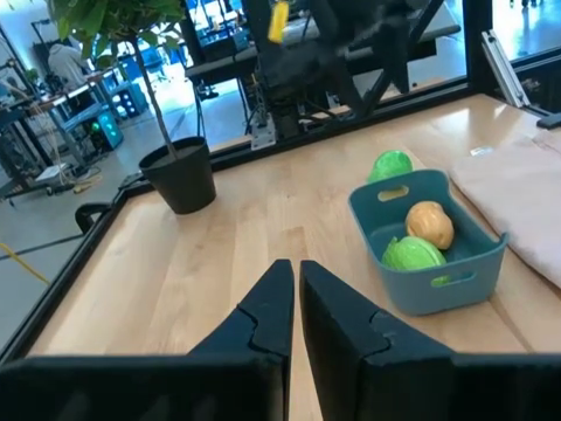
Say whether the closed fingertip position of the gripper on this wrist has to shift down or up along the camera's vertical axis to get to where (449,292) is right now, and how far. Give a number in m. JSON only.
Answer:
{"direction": "down", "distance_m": 0.047}

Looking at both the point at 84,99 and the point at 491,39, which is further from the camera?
the point at 84,99

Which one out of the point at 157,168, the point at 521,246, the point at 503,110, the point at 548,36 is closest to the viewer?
the point at 521,246

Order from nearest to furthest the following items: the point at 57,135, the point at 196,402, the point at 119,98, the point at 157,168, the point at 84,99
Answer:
the point at 196,402, the point at 157,168, the point at 57,135, the point at 84,99, the point at 119,98

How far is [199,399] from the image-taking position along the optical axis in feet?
0.116

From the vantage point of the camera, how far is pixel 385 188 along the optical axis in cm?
42.5

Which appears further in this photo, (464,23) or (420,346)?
(464,23)

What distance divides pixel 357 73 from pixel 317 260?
0.814 meters

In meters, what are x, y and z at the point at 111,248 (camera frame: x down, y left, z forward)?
(0.063, 0.279, 0.610)

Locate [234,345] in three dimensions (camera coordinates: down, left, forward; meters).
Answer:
(0.022, 0.007, 0.060)

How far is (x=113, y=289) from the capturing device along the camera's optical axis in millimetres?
502

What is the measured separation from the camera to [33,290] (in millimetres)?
2404

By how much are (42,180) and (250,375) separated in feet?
16.027

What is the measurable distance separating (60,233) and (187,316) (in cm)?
320.5

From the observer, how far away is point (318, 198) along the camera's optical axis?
1.827ft

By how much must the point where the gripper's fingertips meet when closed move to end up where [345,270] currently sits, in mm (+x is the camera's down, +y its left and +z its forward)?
(44, -63, 296)

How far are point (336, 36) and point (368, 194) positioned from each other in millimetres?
173

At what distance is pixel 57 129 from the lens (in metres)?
4.275

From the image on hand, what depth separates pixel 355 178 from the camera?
1.900 feet

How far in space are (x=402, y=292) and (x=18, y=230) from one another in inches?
159.91

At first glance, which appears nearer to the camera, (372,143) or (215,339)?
(215,339)

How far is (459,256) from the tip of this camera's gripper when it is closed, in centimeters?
31.5

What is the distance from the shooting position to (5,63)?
12.471 ft

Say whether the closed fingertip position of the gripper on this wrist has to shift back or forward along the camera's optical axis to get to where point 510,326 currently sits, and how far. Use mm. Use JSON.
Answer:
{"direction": "forward", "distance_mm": 188}

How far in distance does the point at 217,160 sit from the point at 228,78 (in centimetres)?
53.4

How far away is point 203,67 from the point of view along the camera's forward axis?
118.8 centimetres

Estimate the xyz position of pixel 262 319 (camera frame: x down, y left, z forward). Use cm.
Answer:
(2.0, 0.3, 6.9)
